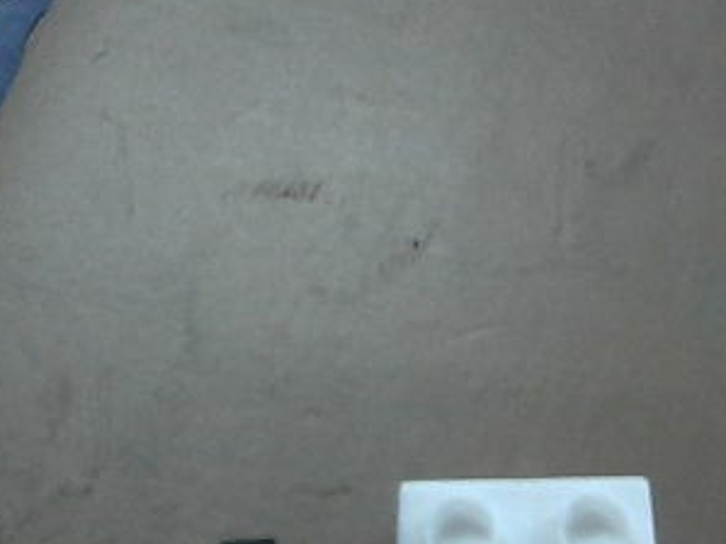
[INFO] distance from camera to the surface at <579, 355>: 17.0 centimetres.
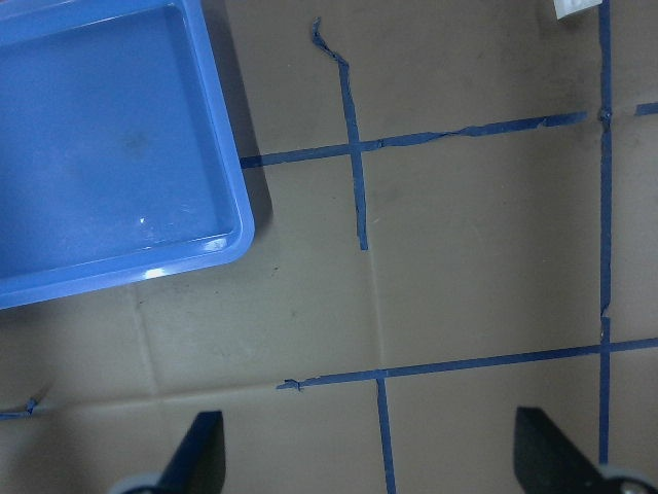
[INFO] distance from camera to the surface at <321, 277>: 48.6 centimetres.
